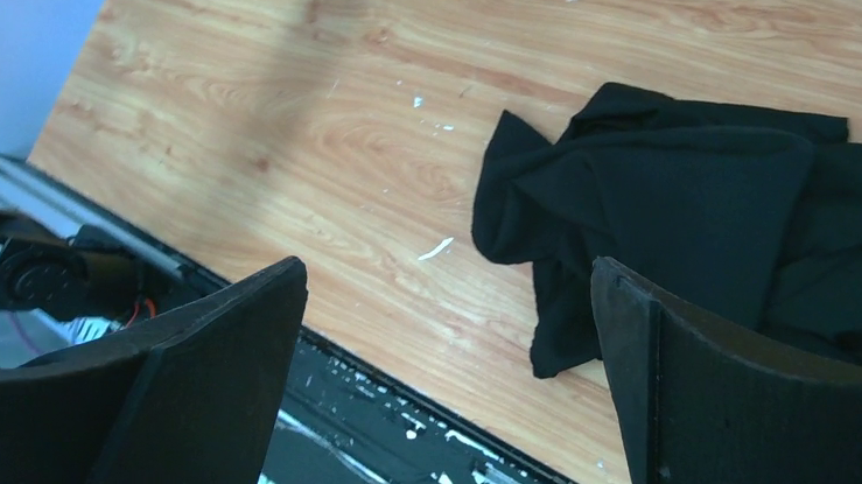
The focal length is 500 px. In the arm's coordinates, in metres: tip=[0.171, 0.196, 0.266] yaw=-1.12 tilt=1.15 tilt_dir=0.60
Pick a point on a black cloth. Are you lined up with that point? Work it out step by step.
Black cloth: pixel (797, 226)
Going straight down, the gripper lands at: (562, 309)
Gap right in the image ≈ 0.137 m
Gap up in the image ≈ 0.038 m
Image right, in the arm's axes = (cos(yaw), sin(yaw)) = (cos(-1.12), sin(-1.12)) = (0.436, -0.900)
Image up, in the arm's axes = (-sin(yaw), cos(yaw)) = (0.900, 0.436)
Move = gap right × image right + gap up × image up = 0.137 × (0.436, -0.900) + 0.038 × (0.900, 0.436) = (0.094, -0.107) m
Goal = tip + move = (0.171, 0.196) + (0.094, -0.107) = (0.265, 0.089) m
Length of the move = √(0.094² + (-0.107)²) = 0.142 m
Lined up (within 0.02 m)? 0.142 ≥ 0.02, so no
